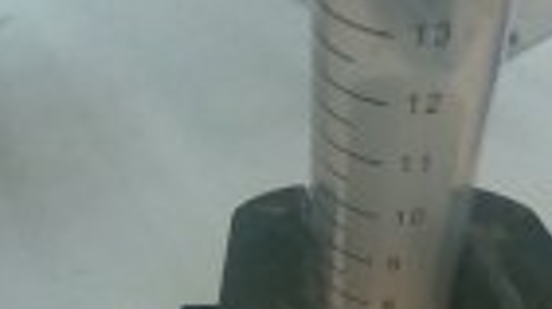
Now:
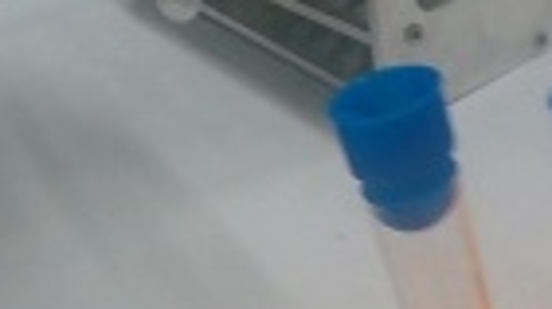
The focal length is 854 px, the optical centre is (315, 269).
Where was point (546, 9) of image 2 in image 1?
out of view
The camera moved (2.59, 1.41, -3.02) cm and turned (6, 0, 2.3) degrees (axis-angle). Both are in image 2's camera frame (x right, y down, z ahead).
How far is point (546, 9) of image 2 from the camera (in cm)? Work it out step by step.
In image 1: out of view, so can't triangulate
Depth ≈ 36.7 cm
